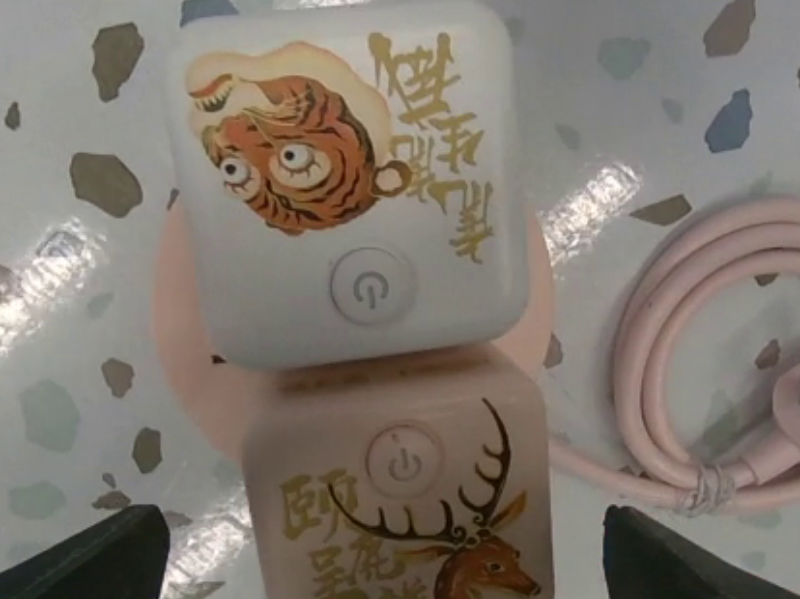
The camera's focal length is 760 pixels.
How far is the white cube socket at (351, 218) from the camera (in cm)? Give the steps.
Actual span: about 5.5 cm
Edges: (333, 7), (364, 358)
Span in the image = sqrt((364 - 333)^2 + (358 - 7)^2) = 352 px
Depth = focal length * actual span / span in the image = 760 * 5.5 / 352 = 11.9 cm
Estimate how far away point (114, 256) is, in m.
0.200
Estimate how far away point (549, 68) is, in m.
0.204
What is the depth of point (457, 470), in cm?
13.7
